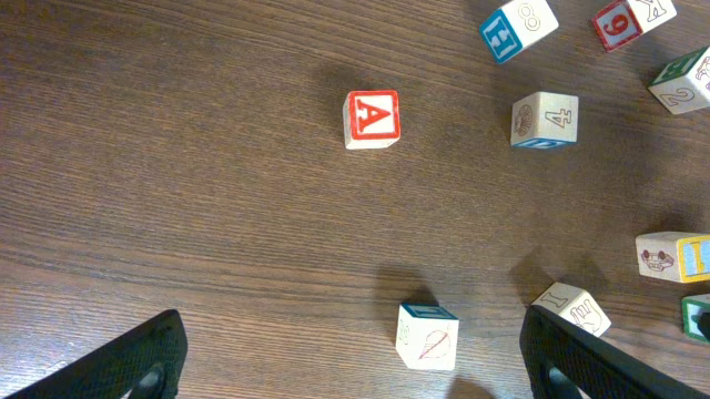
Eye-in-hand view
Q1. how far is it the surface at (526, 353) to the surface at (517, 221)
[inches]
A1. 7.2 inches.

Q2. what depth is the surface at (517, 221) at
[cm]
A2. 25.8 centimeters.

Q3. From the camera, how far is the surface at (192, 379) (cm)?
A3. 22.5 centimeters.

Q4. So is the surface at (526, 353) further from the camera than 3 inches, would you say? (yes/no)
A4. Yes.

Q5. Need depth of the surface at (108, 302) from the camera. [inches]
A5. 8.6 inches.

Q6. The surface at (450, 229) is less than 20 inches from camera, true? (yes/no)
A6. Yes.

